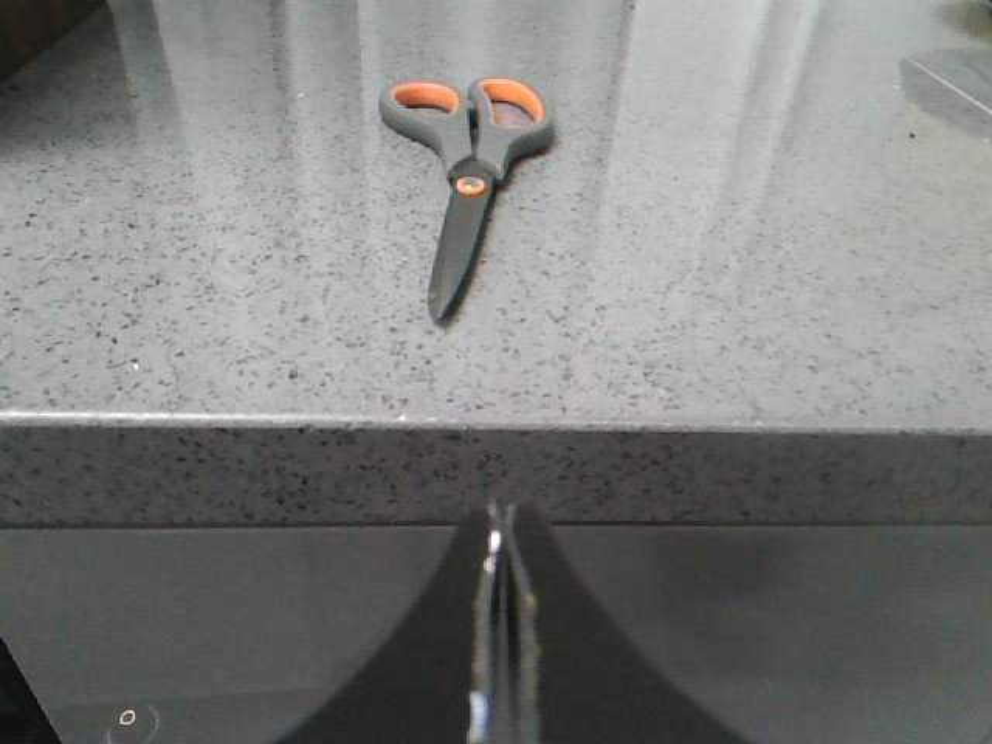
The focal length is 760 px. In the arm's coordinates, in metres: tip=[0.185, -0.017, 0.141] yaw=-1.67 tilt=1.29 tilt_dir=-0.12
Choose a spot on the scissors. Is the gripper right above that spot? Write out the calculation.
Scissors: at (470, 163)
Going straight down, the gripper lands at: (499, 694)
Gap right in the image ≈ -0.007 m
Gap up in the image ≈ 0.214 m
Image right, in the arm's axes = (cos(yaw), sin(yaw)) = (cos(-1.67), sin(-1.67)) = (-0.099, -0.995)
Image up, in the arm's axes = (-sin(yaw), cos(yaw)) = (0.995, -0.099)
Move = gap right × image right + gap up × image up = -0.007 × (-0.099, -0.995) + 0.214 × (0.995, -0.099) = (0.214, -0.014) m
New position = tip + move = (0.185, -0.017) + (0.214, -0.014) = (0.399, -0.031) m
Length of the move = √(0.214² + (-0.014)²) = 0.214 m
Lined up (within 0.02 m)? 0.214 ≥ 0.02, so no
